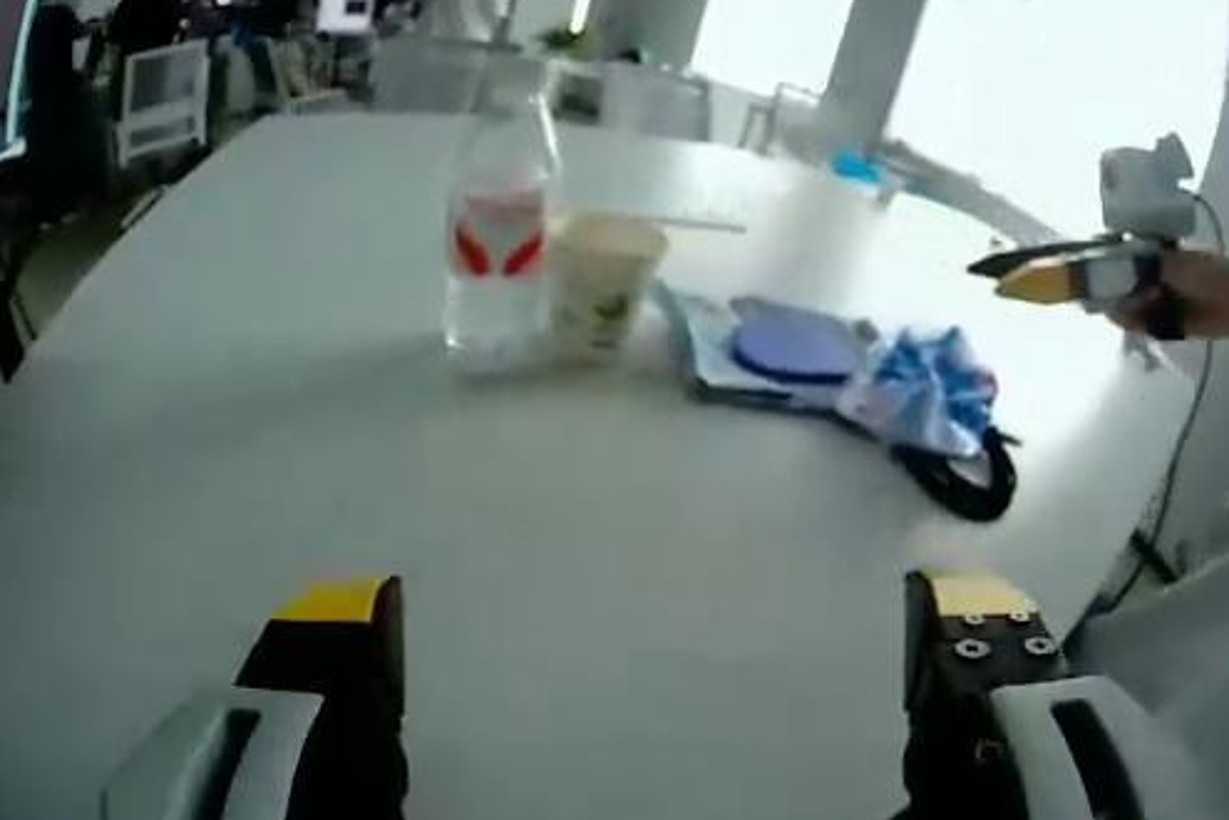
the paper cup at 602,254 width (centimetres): 5.4
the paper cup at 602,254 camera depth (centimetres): 28.2
